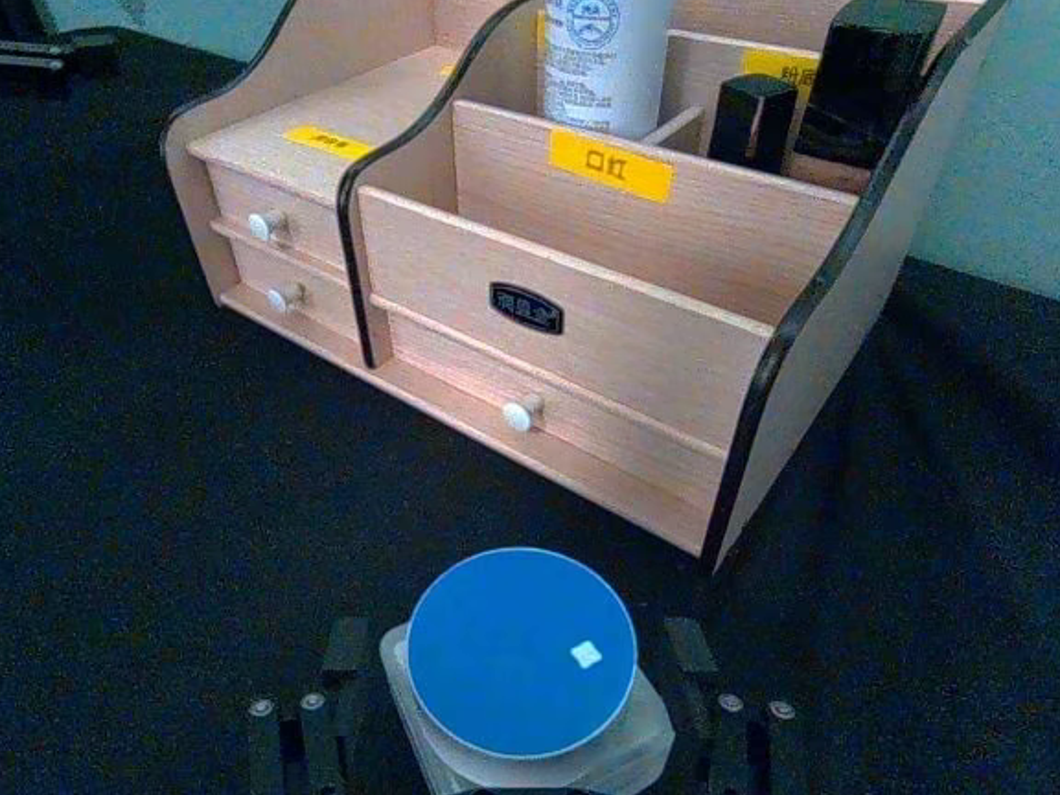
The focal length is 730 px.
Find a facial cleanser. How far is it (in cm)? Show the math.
Position in the image: (604, 45)
Opposite edges: (546, 52), (665, 54)
Size in pixels = sqrt((665 - 546)**2 + (54 - 52)**2) = 119 px
True size ~ 4.2 cm
Depth = focal length * true size / size in pixels = 730 * 4.2 / 119 = 25.8 cm
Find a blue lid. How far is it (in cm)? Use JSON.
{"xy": [523, 656], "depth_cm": 16.5}
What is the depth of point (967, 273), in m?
0.37
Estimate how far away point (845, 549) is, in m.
0.25
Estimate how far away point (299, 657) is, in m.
0.23
